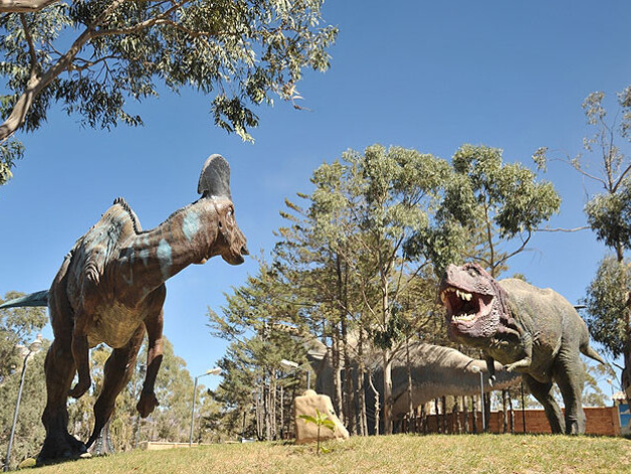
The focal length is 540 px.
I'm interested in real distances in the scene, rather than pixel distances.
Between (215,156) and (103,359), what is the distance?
851 inches

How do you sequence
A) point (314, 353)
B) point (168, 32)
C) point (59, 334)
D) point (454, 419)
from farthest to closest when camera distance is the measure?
point (314, 353)
point (454, 419)
point (168, 32)
point (59, 334)

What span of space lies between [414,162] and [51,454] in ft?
42.1

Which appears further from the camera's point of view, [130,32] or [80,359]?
[130,32]

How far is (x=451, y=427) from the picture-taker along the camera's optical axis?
2216cm

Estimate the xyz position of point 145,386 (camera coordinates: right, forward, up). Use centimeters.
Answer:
(-241, 769, -212)

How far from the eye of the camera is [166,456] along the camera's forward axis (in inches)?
350

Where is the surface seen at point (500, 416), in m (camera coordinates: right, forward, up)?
(7.52, 22.12, -7.25)

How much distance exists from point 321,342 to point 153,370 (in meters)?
17.3

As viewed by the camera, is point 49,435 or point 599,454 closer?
point 599,454

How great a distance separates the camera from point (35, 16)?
10673 mm

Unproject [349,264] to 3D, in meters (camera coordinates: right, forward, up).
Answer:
(1.17, 19.01, -0.95)

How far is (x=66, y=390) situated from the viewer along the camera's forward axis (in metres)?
8.41

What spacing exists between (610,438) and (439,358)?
12077 mm

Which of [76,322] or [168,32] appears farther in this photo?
[168,32]

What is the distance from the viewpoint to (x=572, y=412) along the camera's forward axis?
28.1 ft

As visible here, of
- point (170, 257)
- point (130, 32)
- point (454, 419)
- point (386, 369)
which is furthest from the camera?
point (454, 419)

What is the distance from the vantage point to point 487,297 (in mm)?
7748

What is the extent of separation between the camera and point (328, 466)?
25.6ft

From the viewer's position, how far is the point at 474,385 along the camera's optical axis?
60.8 feet

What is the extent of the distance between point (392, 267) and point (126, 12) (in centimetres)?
1262

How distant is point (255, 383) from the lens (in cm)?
2909

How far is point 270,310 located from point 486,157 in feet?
33.9
